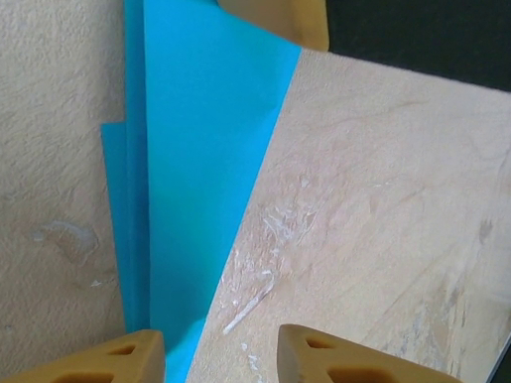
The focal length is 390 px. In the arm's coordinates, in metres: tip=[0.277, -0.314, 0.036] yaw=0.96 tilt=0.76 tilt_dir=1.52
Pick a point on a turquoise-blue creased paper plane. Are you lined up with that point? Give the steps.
Turquoise-blue creased paper plane: at (216, 72)
Going straight down, the gripper lands at: (187, 326)
Offset right in the image ≈ 0.003 m
Offset up in the image ≈ 0.066 m
Image right, in the arm's axes = (cos(yaw), sin(yaw)) = (cos(0.96), sin(0.96)) = (0.574, 0.819)
Image up, in the arm's axes = (-sin(yaw), cos(yaw)) = (-0.819, 0.574)
Move = offset right × image right + offset up × image up = 0.003 × (0.574, 0.819) + 0.066 × (-0.819, 0.574) = (-0.052, 0.040) m
New position = tip + move = (0.277, -0.314) + (-0.052, 0.040) = (0.225, -0.274) m
Length of the move = √((-0.052)² + 0.040²) = 0.066 m
Lined up (within 0.02 m)? 0.066 ≥ 0.02, so no
